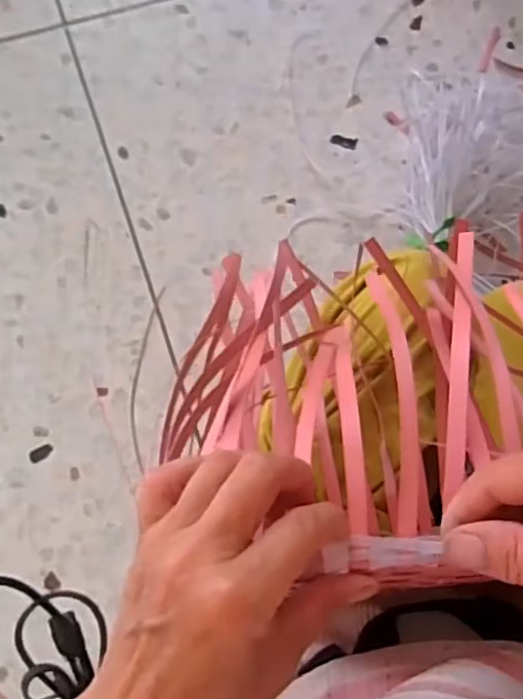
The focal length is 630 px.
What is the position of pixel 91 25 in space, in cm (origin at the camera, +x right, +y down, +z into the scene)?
(-21.5, -45.6, 102.7)

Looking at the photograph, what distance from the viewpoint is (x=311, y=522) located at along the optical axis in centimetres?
24.9

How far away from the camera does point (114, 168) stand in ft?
3.197

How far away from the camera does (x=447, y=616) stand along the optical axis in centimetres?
37.5

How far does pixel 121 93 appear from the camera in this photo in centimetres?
100.2

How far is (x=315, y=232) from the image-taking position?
91.2 centimetres

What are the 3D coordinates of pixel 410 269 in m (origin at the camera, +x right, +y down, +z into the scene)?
(0.132, -0.064, 0.515)

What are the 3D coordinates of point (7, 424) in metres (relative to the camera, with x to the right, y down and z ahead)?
(-0.309, 0.108, 0.918)

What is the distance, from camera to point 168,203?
0.956 meters

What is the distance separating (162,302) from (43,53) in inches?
16.01

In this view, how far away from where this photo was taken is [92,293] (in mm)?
932

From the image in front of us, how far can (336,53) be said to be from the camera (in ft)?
3.181

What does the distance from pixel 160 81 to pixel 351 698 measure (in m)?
0.903

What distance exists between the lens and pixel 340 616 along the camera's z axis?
393 mm

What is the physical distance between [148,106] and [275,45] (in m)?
0.204

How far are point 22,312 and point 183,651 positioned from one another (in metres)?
0.781

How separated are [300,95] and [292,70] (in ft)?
0.131
